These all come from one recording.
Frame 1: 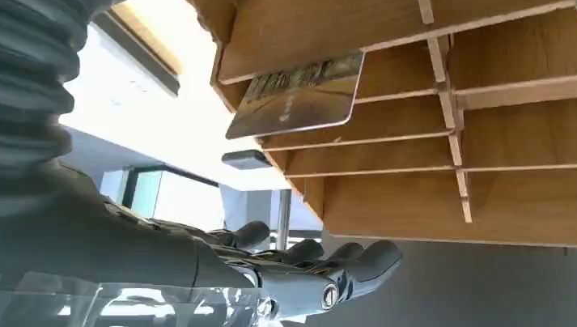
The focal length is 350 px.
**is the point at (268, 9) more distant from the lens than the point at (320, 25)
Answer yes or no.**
Yes.

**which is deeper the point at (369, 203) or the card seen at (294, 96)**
The point at (369, 203).

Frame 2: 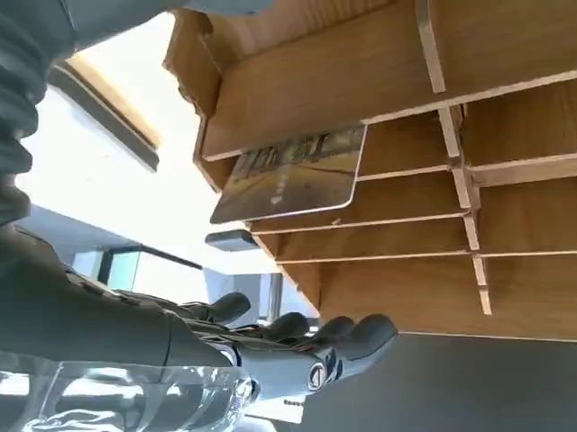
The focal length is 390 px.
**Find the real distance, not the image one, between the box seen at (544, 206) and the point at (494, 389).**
15.9 cm.

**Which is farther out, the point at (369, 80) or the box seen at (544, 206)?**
The box seen at (544, 206).

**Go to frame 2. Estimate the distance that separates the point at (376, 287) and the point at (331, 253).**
5.2 cm.

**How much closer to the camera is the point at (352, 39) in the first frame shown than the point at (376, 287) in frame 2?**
9.8 cm.

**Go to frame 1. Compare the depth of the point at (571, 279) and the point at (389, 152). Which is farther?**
The point at (571, 279).

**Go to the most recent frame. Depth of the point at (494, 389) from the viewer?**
25.9 cm.

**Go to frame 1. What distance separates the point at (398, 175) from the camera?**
23.6 cm.

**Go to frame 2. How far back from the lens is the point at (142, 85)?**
25.4 cm.

